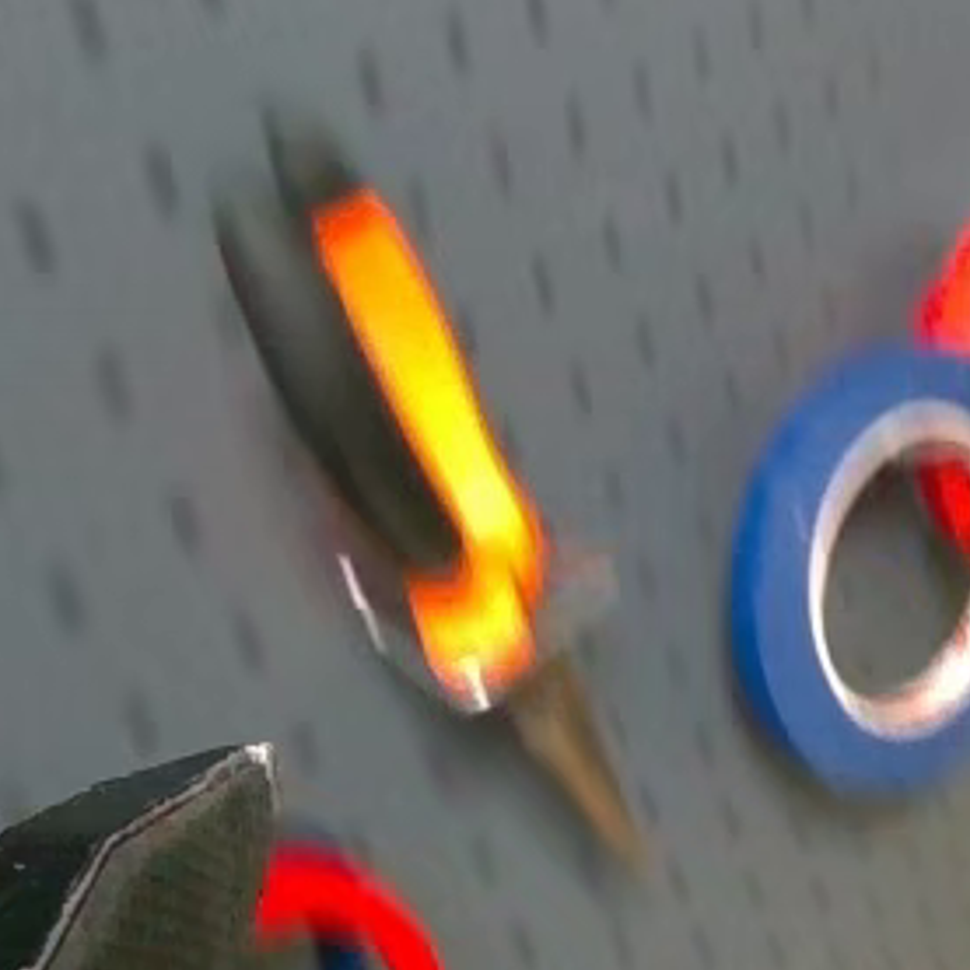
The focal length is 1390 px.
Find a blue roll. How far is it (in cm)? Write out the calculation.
Position in the image: (887, 404)
Opposite edges: (852, 793), (932, 352)
Apparent span = √((932 - 852)² + (793 - 352)²) = 448 px
Actual span ≈ 11.7 cm
Distance from the camera = focal length · actual span / apparent span = 1390 · 11.7 / 448 = 36.3 cm
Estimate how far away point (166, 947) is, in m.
0.082
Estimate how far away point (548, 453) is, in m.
0.281
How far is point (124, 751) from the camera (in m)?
0.218
